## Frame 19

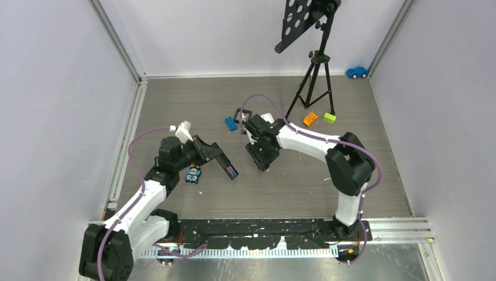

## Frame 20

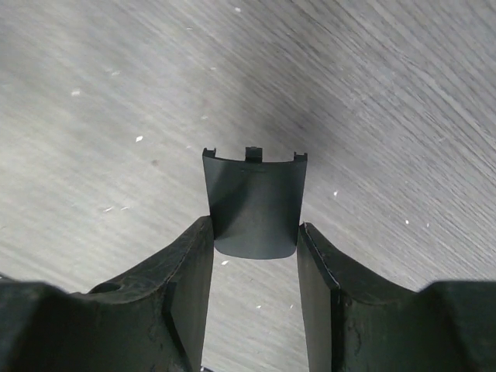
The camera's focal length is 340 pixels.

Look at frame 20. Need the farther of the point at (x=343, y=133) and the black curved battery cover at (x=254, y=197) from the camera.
The point at (x=343, y=133)

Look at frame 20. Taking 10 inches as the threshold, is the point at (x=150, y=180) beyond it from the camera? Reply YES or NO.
NO

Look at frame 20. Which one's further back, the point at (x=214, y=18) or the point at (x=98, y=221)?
The point at (x=98, y=221)

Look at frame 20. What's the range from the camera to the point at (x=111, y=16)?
5.4 inches

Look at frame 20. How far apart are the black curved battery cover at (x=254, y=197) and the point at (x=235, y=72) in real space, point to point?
2.2 inches

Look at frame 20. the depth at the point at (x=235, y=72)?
5.7 inches

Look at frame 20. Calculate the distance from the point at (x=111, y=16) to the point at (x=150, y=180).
3.2 inches

